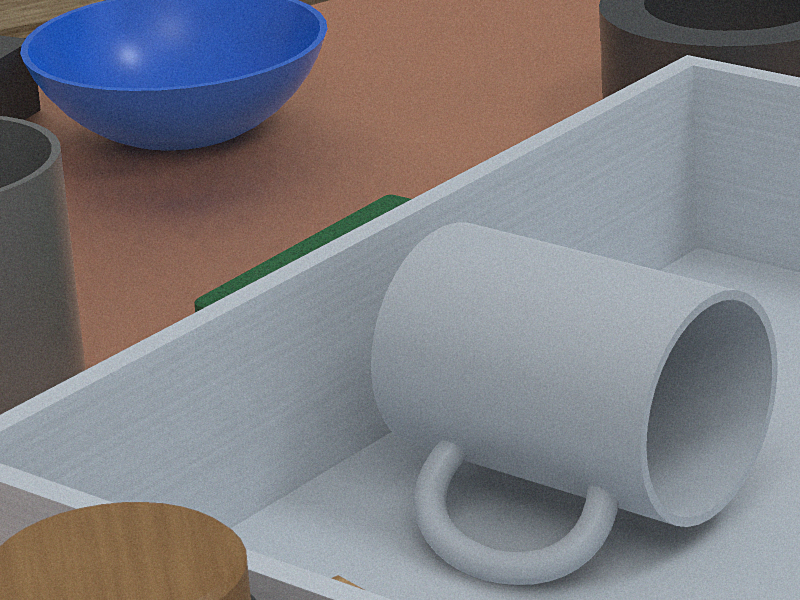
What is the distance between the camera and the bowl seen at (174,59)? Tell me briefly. Somewhere near 1.364 m.
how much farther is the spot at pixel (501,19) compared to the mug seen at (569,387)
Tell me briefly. 0.502 m, approximately.
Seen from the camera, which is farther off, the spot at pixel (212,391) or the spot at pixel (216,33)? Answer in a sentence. My answer is the spot at pixel (216,33).
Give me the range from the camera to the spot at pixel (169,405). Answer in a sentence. The spot at pixel (169,405) sits about 0.951 m away.
